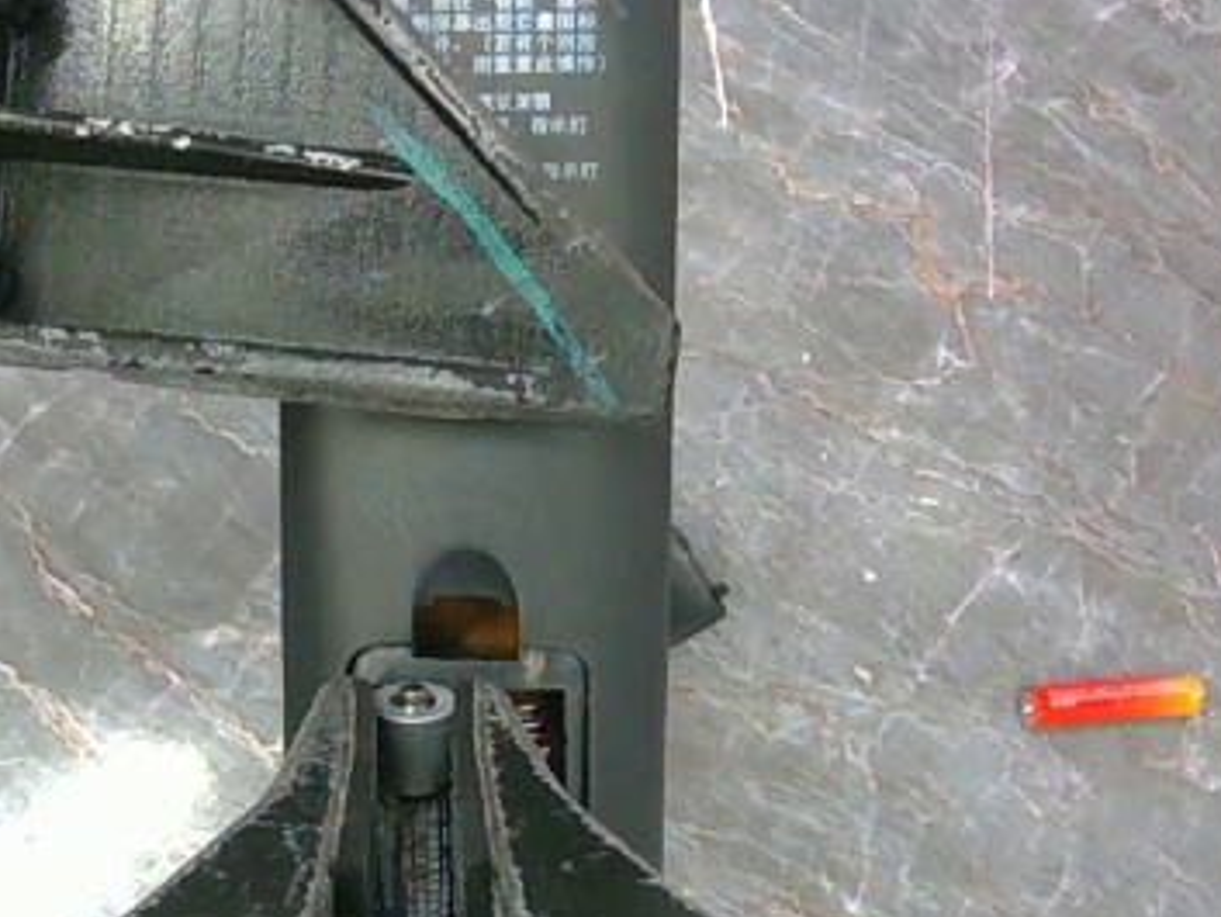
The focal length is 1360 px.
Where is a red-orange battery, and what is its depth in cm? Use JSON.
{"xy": [1174, 697], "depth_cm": 32.8}
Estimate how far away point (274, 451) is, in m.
0.350
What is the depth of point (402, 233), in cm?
14.4
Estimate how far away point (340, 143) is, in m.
0.143
